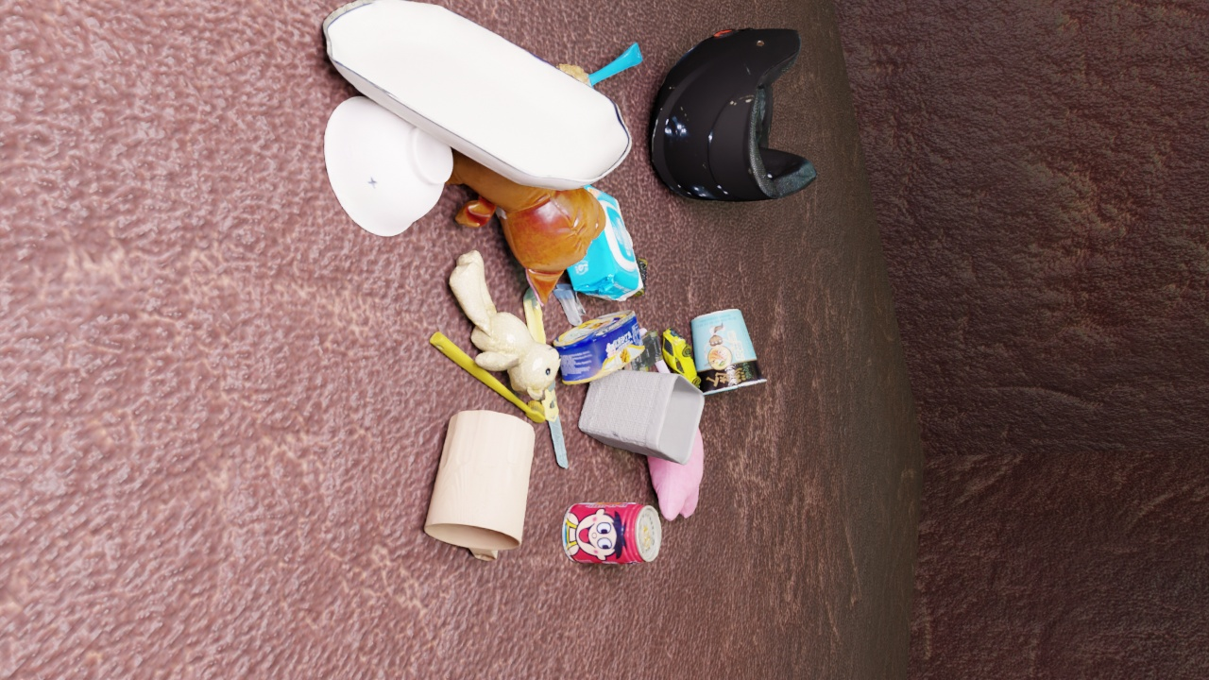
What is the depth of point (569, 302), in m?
0.984
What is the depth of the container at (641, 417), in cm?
101.2
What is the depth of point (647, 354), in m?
1.117
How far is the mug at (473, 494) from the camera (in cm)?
78.3
